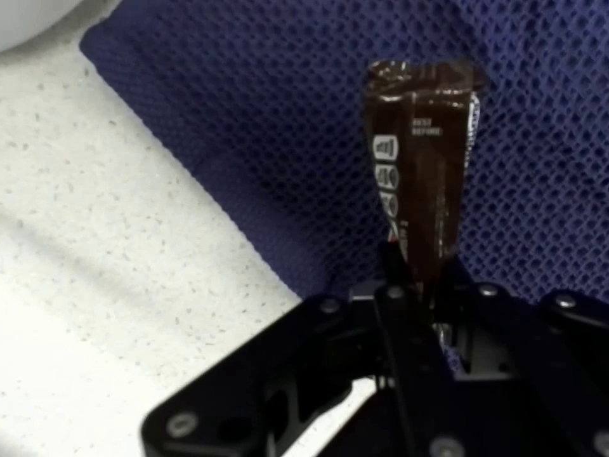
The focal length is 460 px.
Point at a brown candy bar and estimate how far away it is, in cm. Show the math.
Location: (429, 152)
Opposite edges: (410, 270), (424, 63)
Apparent size = √((424 − 410)² + (270 − 63)²) = 207 px
Real size ≈ 6.1 cm
Distance = focal length × real size / apparent size = 460 × 6.1 / 207 = 13.6 cm
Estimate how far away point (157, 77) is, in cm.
17.0
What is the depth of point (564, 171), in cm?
16.7
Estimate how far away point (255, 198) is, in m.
0.19
